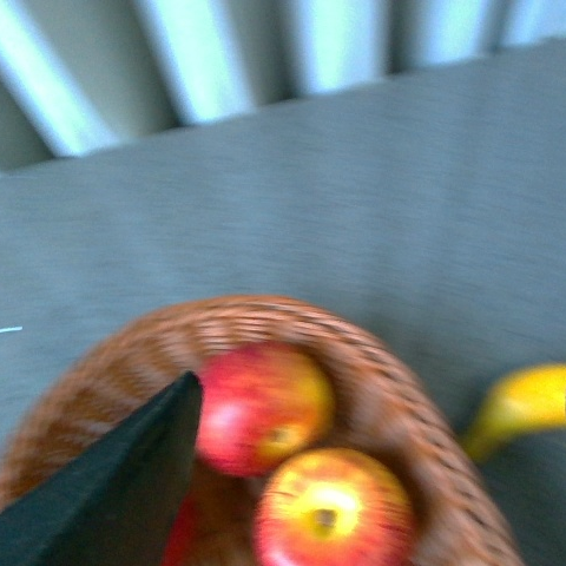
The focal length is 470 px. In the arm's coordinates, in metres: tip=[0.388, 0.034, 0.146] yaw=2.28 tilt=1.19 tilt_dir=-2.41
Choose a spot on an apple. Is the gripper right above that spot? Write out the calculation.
Apple: at (334, 507)
Going straight down, the gripper lands at: (368, 524)
Error right in the picture: about -0.016 m
Error up in the picture: about 0.008 m
Picture right, in the arm's axes = (cos(yaw), sin(yaw)) = (cos(2.28), sin(2.28)) = (-0.651, 0.759)
Picture up, in the arm's axes = (-sin(yaw), cos(yaw)) = (-0.759, -0.651)
Move = error right * picture right + error up * picture up = -0.016 * (-0.651, 0.759) + 0.008 * (-0.759, -0.651) = (0.004, -0.017) m
Goal = tip + move = (0.388, 0.034) + (0.004, -0.017) = (0.392, 0.017) m
Distance to move = sqrt(0.004^2 + (-0.017)^2) = 0.017 m
Lined up (within 0.02 m)? 0.017 < 0.02, so yes
